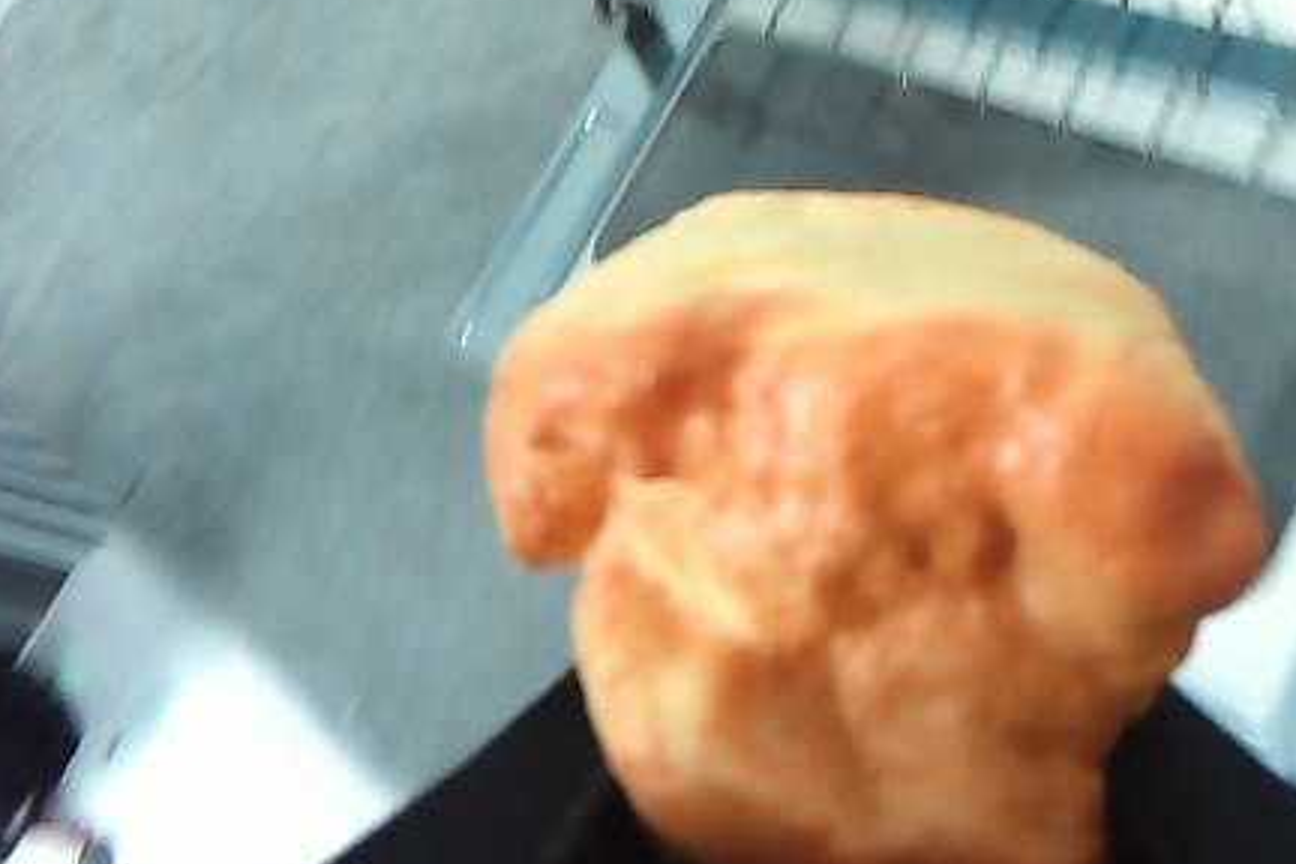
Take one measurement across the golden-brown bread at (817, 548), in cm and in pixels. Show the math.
Real size ~ 4.4 cm
Edge pixels: (492, 389), (1145, 708)
Size in the image = sqrt((1145 - 492)**2 + (708 - 389)**2) = 727 px
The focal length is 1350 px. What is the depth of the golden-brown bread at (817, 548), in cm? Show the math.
Depth = focal length * real size / size in the image = 1350 * 4.4 / 727 = 8.2 cm
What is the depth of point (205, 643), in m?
0.473
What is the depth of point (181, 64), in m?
0.628
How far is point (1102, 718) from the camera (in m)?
0.080
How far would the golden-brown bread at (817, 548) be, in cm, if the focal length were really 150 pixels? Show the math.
Depth = focal length * real size / size in the image = 150 * 4.4 / 727 = 0.9 cm
